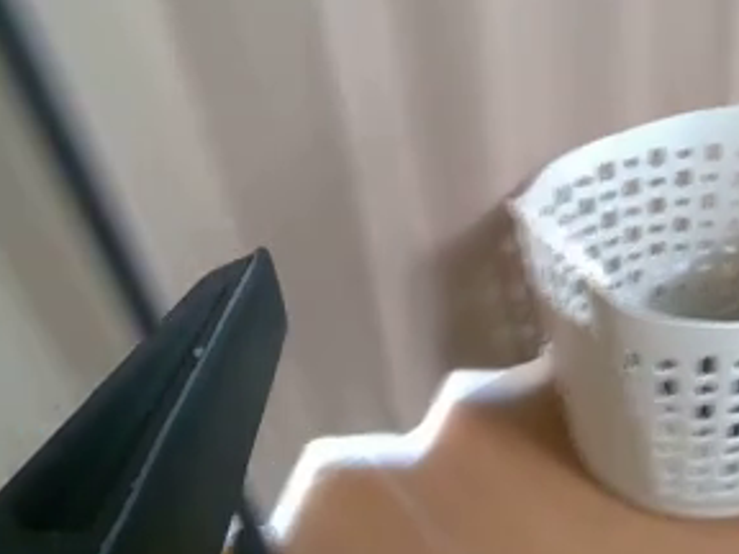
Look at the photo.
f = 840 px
> What depth would a depth sensor at the camera report for the point at (109,129)?
71.0 centimetres
> What depth would a depth sensor at the camera report for the point at (132,293)?
54.7 centimetres
> What depth would a depth sensor at the camera report for the point at (52,196)?
71.7 centimetres
> What depth would a depth sensor at the camera report for the point at (463,521)?
94.0 centimetres
> What depth would a depth sensor at the camera report for the point at (386,442)?
104.0 centimetres
> What depth would a depth sensor at the camera report for the point at (357,134)?
80.3 centimetres
> is the point at (727,473) further away than 180 centimetres from cam
Nope
> How far does the point at (727,473) sit from the point at (463,521)?
30.4 centimetres
